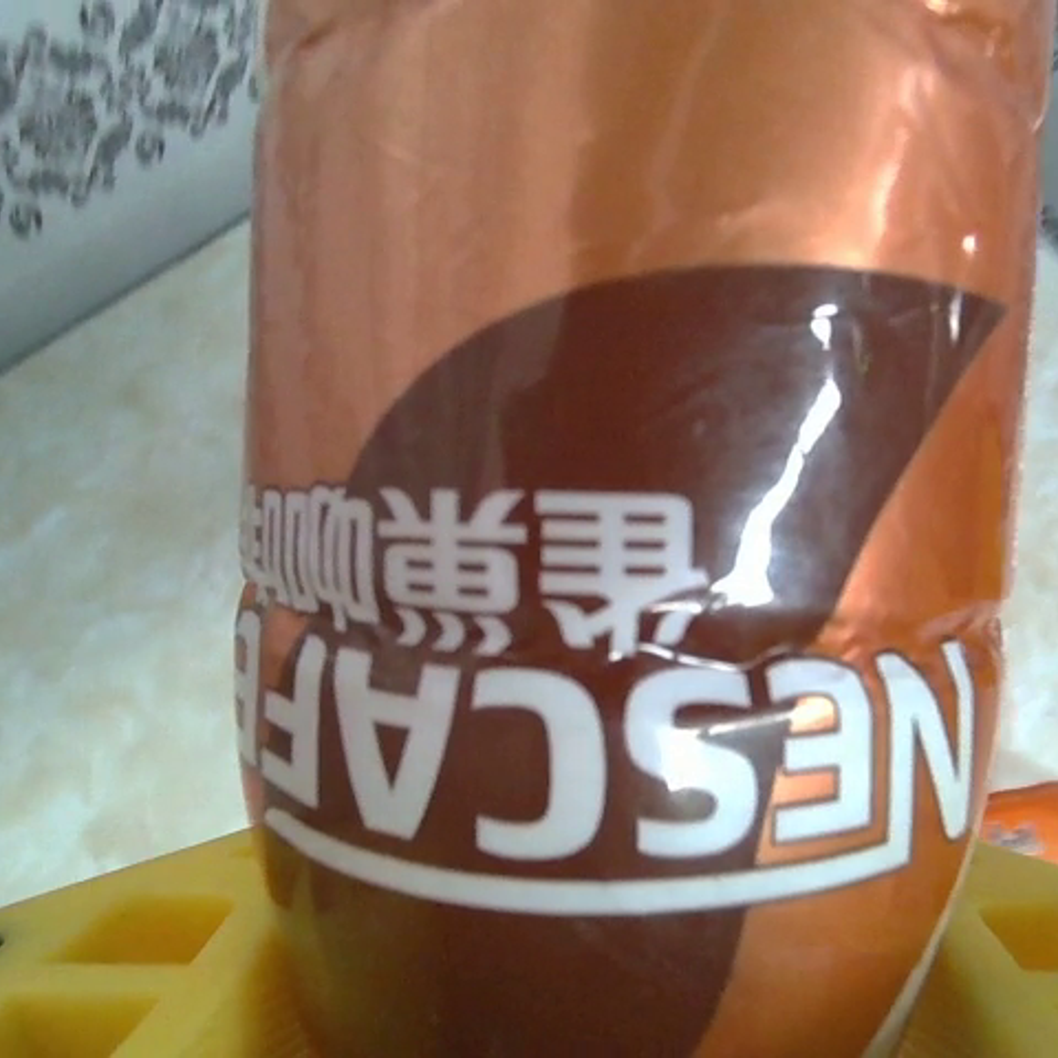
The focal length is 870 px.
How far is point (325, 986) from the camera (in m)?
0.063
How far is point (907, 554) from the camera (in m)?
0.061
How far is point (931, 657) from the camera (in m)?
0.062
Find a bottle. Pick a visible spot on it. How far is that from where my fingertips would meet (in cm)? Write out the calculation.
Where the fingertips would meet: at (605, 852), depth ≈ 9.4 cm
Bottle: at (635, 391), depth ≈ 5.6 cm
Forward = object depth - fingertip depth = 5.6 - 9.4 = -3.8 cm
Right of the fingertips ≈ 0.2 cm
Down from the fingertips ≈ -4.4 cm
Distance = sqrt(forward^2 + right^2 + down^2) = sqrt((-3.8)^2 + 0.2^2 + (-4.4)^2) = 5.8 cm
